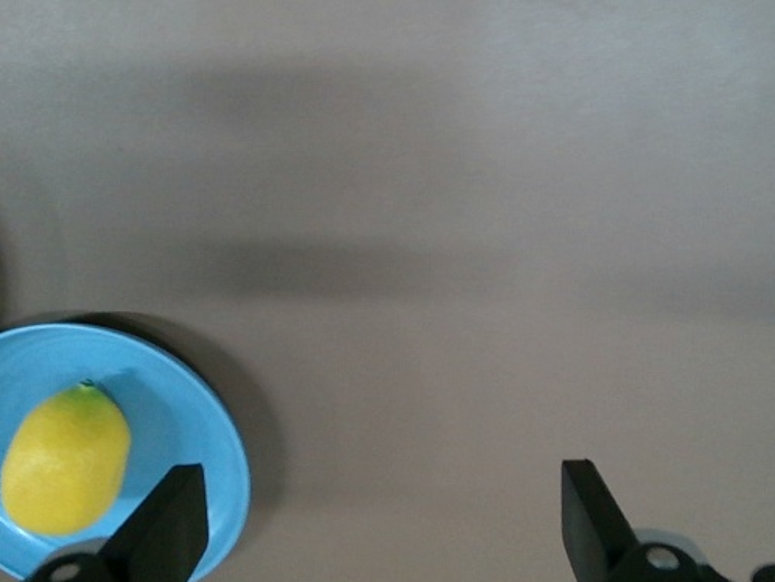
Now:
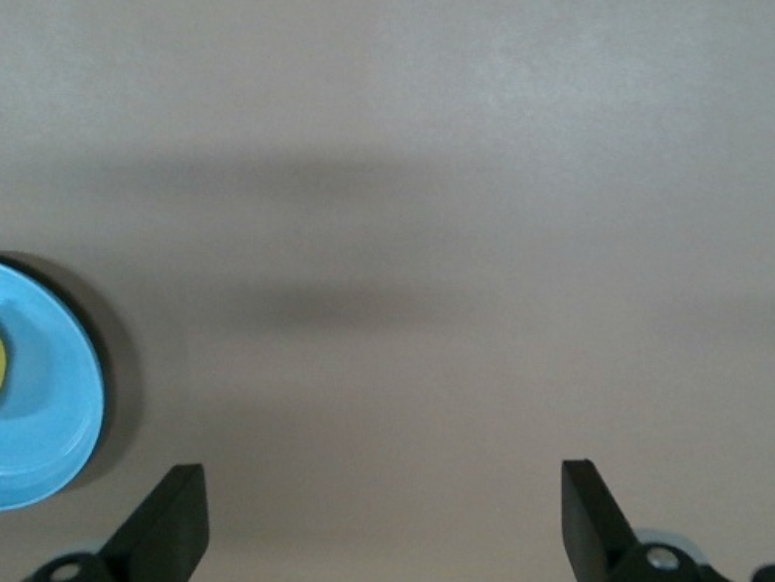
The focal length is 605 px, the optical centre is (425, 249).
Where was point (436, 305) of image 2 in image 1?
[637, 379]
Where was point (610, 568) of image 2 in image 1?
on the gripper
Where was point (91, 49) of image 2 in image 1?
[238, 72]
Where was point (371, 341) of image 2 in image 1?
[557, 416]
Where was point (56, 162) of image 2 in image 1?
[189, 209]
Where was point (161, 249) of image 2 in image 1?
[314, 313]
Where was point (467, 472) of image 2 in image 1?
hidden
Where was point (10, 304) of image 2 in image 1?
[131, 373]
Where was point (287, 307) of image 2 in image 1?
[462, 379]
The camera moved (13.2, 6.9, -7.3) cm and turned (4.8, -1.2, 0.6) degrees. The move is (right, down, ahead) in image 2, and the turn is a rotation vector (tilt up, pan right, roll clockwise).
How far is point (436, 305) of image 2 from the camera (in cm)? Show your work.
Match in image 1: (637, 379)
Lens distortion: small
Corrected for the turn = (637, 379) rotated by (-4.8, 1.2, -0.6) degrees = (658, 432)
Shift in x = 658 - 436 = 222 px
Pixels from centre = 658 - 425 = 233 px
Depth = (focal length * move right - pixels from centre * move ahead) / shift = (605 * 13.2 - 233 * (-7.3)) / 222 = (7986 - (-1700.9)) / 222 = 9686.9 / 222 = 43.6 cm
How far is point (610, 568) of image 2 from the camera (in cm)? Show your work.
Match in image 1: it moves with the camera, so can't triangulate
Depth ~ 11.2 cm
